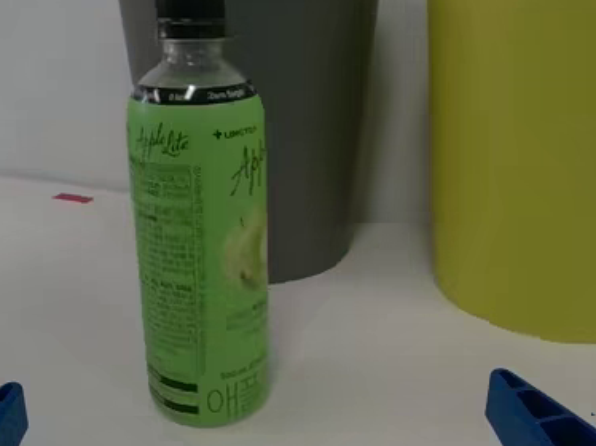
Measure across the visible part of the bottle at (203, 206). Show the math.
True span ≈ 6.0 cm
Opposite edges: (133, 207), (266, 206)
Apparent span = sqrt((266 - 133)^2 + (207 - 206)^2) = 133 px
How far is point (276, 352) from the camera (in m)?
0.375
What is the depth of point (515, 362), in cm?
35.9
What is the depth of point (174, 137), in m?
0.255
